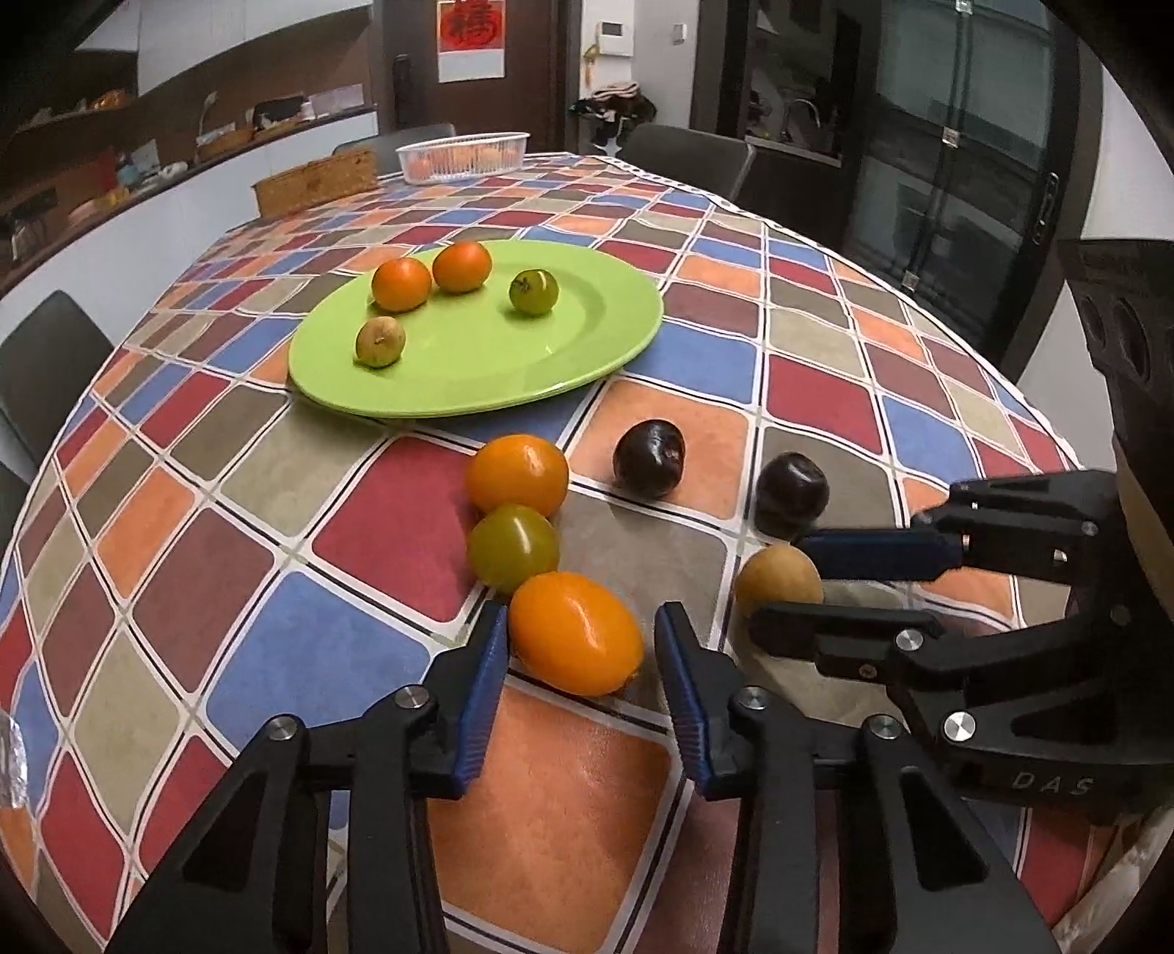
After rotating this photo by 180 degrees, is the small brown fruit at [381, 339] to the left or right of the orange tomato at [572, 630]?
=> Right
Starting at the orange tomato at [572, 630] in the picture, which horizontal direction leads away from the small brown fruit at [381, 339], right or left?
=> Right
In a top-to-bottom list of what's in the photo, would the small brown fruit at [381, 339] be placed after the orange tomato at [572, 630]?
=> No
